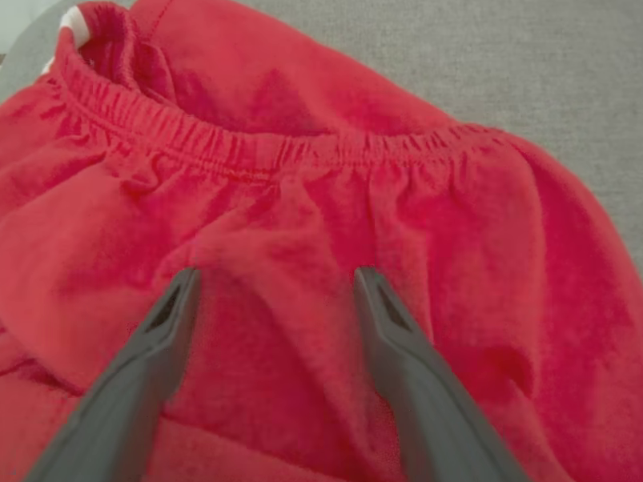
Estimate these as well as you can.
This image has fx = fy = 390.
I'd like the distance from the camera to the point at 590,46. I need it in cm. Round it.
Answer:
14 centimeters
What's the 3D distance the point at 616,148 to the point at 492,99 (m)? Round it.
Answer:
0.04 meters
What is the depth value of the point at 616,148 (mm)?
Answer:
130 millimeters
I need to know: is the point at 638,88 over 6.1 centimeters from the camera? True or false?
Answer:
true
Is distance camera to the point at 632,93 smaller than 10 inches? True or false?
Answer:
true
